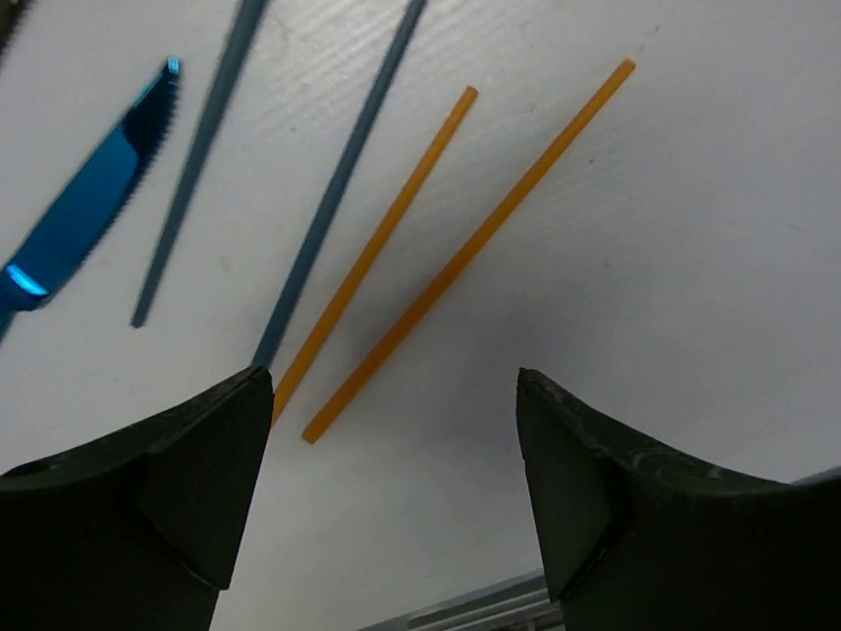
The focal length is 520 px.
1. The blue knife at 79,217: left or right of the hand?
That's left.
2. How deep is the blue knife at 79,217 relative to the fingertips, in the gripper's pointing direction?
Estimated 69 millimeters.
